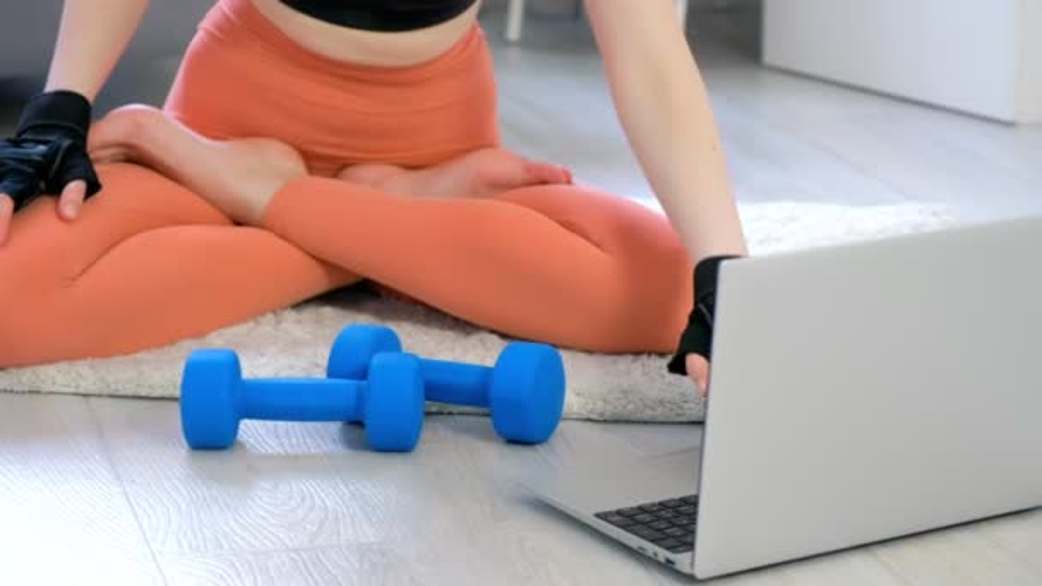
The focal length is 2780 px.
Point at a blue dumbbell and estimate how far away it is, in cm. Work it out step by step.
Pixel: (302, 400)
Endpoints: (182, 398), (422, 403)
Apparent size = √((422 - 182)² + (403 - 398)²) = 240 px
Actual size ≈ 18.5 cm
Distance from the camera = focal length × actual size / apparent size = 2780 × 18.5 / 240 = 214.3 cm
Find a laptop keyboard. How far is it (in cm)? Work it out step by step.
Pixel: (658, 523)
Endpoints: (595, 516), (693, 525)
Apparent size = √((693 - 595)² + (525 - 516)²) = 98 px
Actual size ≈ 7.1 cm
Distance from the camera = focal length × actual size / apparent size = 2780 × 7.1 / 98 = 201.4 cm
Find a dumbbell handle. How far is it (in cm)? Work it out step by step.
Pixel: (300, 400)
Endpoints: (240, 398), (360, 401)
Apparent size = √((360 - 240)² + (401 - 398)²) = 120 px
Actual size ≈ 9.3 cm
Distance from the camera = focal length × actual size / apparent size = 2780 × 9.3 / 120 = 215.5 cm
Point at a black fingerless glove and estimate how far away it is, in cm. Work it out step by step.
Pixel: (700, 316)
Endpoints: (682, 374), (718, 256)
Apparent size = √((718 - 682)² + (374 - 256)²) = 123 px
Actual size ≈ 9.3 cm
Distance from the camera = focal length × actual size / apparent size = 2780 × 9.3 / 123 = 210.2 cm
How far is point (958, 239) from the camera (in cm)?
192.4
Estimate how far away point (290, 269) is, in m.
2.438
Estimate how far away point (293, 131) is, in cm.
254.1
